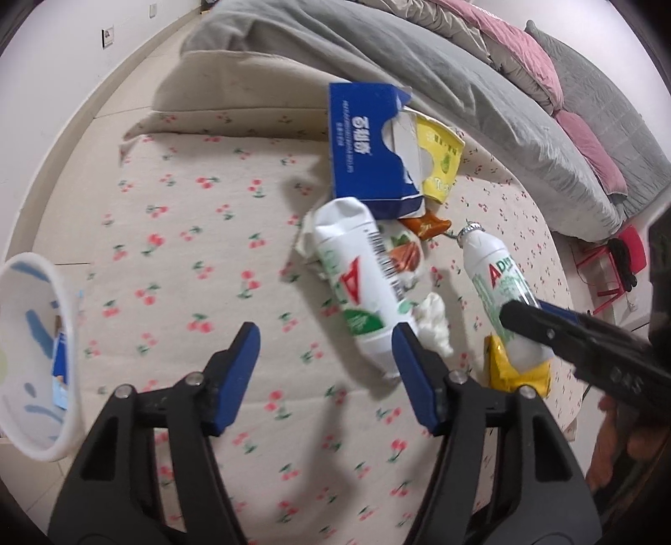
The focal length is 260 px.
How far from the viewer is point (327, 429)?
135 millimetres

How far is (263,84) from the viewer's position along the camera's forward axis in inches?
6.36

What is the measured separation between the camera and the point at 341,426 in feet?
0.453

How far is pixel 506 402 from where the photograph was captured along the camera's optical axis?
6.1 cm

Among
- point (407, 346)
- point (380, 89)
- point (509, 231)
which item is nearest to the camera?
point (407, 346)

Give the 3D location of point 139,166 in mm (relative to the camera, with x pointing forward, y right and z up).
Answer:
(165, -156, 82)

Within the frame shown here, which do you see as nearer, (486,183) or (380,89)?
(380,89)

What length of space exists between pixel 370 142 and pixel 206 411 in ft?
0.564

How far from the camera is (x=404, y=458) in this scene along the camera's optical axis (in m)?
0.136

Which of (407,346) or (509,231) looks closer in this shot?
(407,346)

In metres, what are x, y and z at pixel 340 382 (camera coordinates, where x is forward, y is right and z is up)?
(0.150, 0.010, -0.075)

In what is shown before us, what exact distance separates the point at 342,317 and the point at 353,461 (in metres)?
0.100

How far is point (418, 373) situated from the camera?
0.265ft

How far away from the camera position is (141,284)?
0.451 feet

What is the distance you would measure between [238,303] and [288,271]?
4.0 cm

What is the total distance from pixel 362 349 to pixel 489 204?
10.29 inches

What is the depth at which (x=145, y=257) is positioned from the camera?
0.145 m

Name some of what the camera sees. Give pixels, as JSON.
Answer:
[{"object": "bin", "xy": [37, 360]}]
